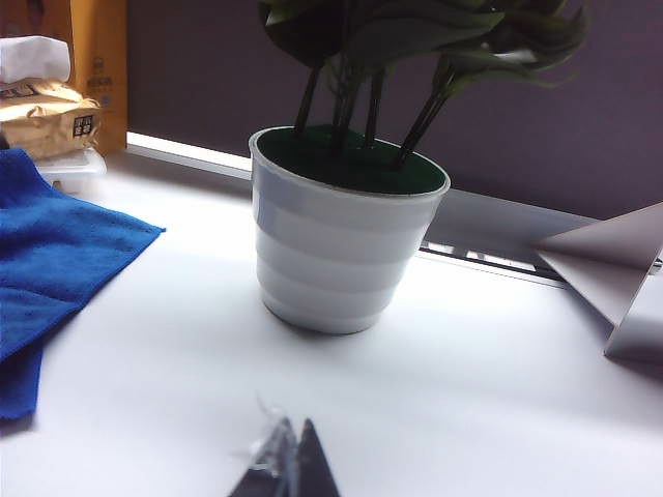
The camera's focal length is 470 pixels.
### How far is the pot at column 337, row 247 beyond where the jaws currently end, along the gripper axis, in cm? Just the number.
22.9

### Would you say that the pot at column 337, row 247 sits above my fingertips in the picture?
yes

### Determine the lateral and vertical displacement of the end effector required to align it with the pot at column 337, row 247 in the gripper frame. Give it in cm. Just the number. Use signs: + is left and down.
(-0.5, 8.2)

